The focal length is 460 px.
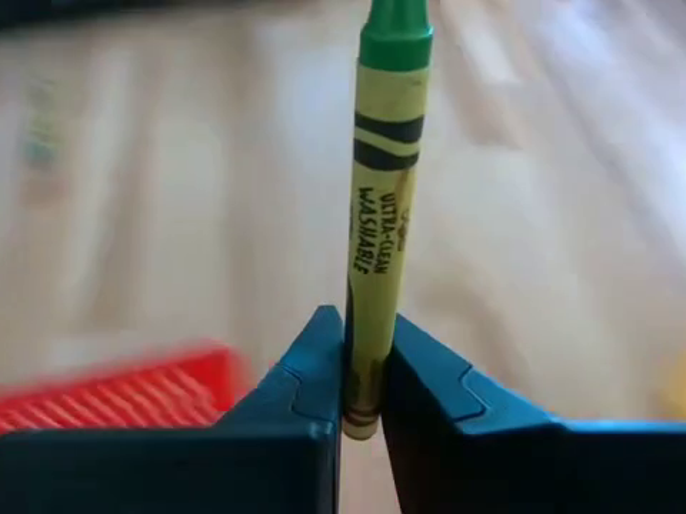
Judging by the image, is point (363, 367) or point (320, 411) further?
point (363, 367)

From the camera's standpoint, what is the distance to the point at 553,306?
0.219 metres

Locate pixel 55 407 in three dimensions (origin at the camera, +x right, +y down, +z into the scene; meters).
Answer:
(-0.102, 0.053, 0.159)

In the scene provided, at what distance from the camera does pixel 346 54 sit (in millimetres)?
328

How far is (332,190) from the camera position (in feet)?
0.863

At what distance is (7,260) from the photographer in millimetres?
250

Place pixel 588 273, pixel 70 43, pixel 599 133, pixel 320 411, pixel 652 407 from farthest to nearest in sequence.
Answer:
pixel 70 43 → pixel 599 133 → pixel 588 273 → pixel 652 407 → pixel 320 411

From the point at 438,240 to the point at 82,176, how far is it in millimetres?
218

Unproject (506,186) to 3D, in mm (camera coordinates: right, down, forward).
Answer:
(89, -39, 257)

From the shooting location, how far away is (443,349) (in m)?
0.084

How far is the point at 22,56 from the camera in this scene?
35.6 centimetres

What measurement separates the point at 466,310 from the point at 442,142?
110 millimetres

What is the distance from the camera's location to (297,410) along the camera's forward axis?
6.1 centimetres

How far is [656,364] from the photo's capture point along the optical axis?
0.664ft

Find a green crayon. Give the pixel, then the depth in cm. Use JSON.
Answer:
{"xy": [379, 214], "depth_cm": 6.5}

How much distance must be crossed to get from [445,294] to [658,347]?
0.092 m

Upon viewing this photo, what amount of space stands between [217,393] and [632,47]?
33.6 centimetres

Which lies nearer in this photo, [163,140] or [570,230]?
[570,230]
